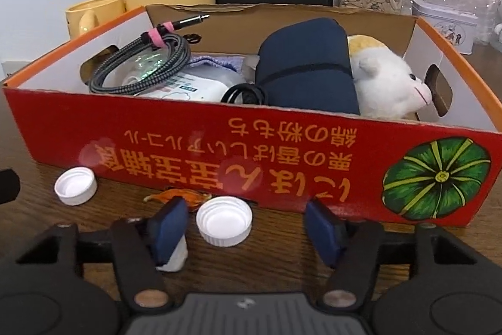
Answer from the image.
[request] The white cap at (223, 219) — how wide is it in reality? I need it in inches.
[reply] ~1.2 inches
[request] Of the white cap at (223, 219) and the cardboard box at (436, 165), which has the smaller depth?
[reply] the cardboard box
